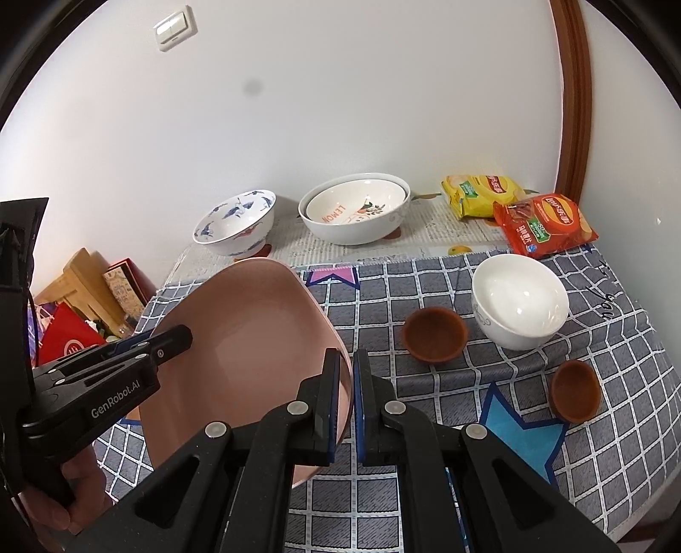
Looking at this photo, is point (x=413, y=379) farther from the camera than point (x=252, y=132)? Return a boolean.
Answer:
false
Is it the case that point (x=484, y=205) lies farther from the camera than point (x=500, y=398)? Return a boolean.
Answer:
true
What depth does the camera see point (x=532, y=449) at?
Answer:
17 cm
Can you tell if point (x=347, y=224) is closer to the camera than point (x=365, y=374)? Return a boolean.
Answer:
false
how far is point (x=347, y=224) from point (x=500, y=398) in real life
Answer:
30 cm
